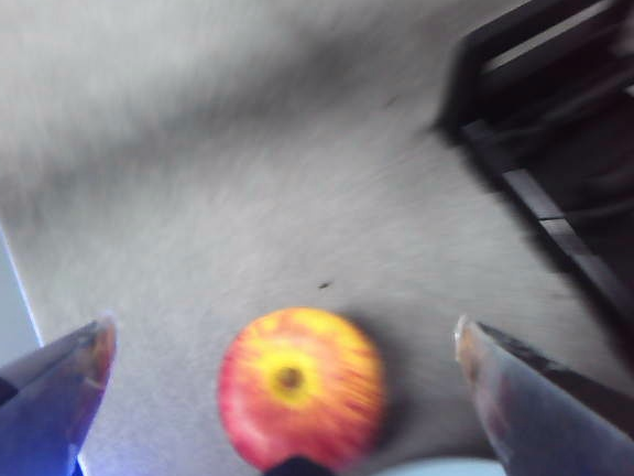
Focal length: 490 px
Looking at the image, how far left or right of the fingertips is the apple at (303, 386)? (in mm)
Right: 6 mm.
How far must the end effector move forward until its tips are level with the apple at (303, 386)? (in mm)
64 mm.
The rack at (558, 137): lateral and vertical shift needed to align the TCP? (in mm)
Right: 138 mm, up: 26 mm.
Tell me the along-axis distance from the gripper's tips to the rack at (558, 137). (in mm)
141 mm.
